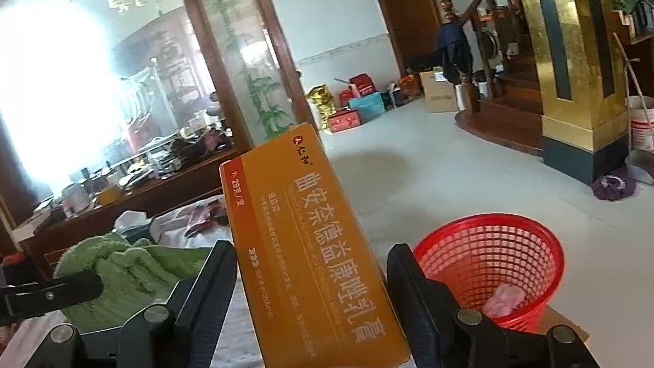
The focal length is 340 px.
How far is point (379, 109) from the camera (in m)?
4.28
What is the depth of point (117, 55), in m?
1.39
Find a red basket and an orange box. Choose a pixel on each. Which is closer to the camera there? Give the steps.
Red basket: at (497, 265), depth ≈ 43.2 cm
Orange box: at (316, 265), depth ≈ 10.6 cm
Depths: 10.6 < 43.2
Closer to the camera: orange box
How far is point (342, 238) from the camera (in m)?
0.11
